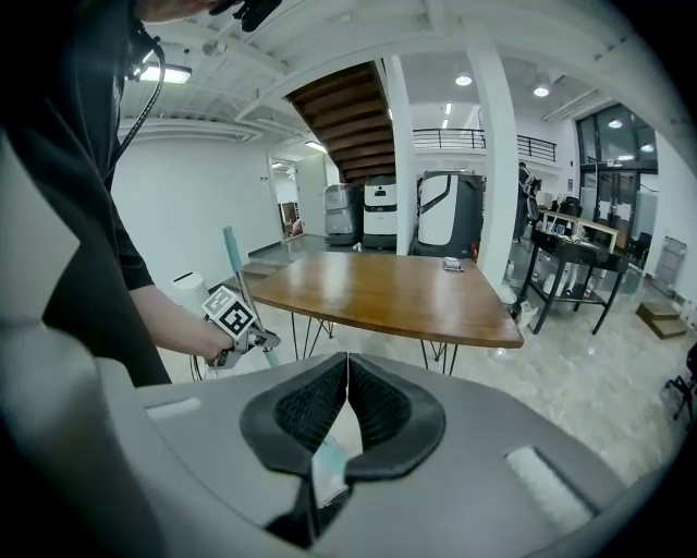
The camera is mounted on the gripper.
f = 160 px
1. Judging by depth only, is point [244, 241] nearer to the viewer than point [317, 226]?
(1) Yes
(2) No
1
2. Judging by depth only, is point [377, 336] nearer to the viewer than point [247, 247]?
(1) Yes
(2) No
1
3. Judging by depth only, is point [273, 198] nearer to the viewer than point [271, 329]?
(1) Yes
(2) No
2
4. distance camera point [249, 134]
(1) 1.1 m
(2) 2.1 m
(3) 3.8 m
2
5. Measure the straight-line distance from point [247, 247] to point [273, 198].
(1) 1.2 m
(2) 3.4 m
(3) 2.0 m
1
